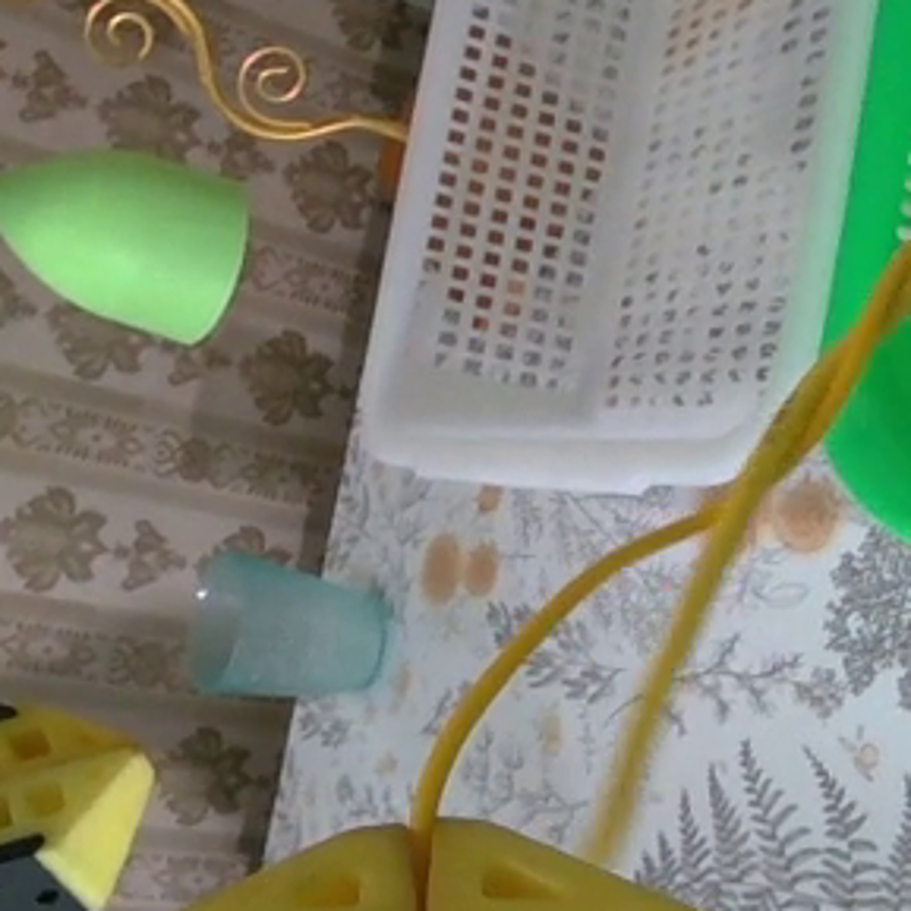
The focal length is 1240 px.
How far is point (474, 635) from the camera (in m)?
0.632
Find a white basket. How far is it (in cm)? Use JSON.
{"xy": [616, 219], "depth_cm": 59.2}
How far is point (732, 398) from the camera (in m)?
0.502
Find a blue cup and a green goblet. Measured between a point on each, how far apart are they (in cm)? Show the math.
Blue cup: at (285, 635), depth ≈ 66.4 cm
Green goblet: at (130, 234), depth ≈ 54.7 cm
Difference across the image ≈ 20.7 cm
Depth difference = 66.4 − 54.7 = 11.7 cm
Straight-line distance = √(difference across the image² + depth difference²) = √(20.7² + 11.7²) = 23.8 cm
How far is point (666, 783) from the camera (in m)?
0.492
